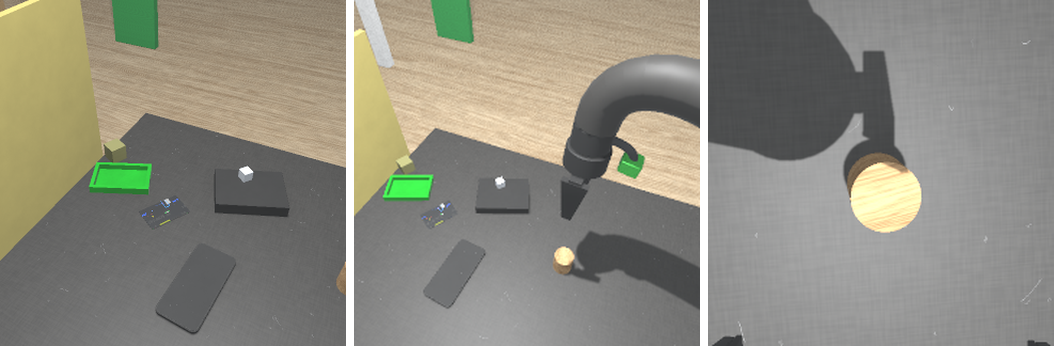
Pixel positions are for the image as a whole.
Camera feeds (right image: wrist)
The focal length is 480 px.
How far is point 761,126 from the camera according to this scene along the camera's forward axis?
0.33m

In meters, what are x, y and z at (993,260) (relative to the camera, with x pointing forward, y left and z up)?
(0.359, -0.084, -0.065)

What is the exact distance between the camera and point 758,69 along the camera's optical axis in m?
0.32

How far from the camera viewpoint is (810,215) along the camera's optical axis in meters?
0.34

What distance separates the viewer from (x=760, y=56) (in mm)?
317

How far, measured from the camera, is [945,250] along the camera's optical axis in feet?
1.16

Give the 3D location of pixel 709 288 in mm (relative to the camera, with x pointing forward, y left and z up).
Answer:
(338, 120, -81)

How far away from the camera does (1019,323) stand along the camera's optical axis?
370 millimetres

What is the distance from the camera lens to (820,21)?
12.52 inches

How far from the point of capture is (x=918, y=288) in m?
0.36

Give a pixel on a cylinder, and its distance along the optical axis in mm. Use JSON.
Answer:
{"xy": [883, 193], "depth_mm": 291}
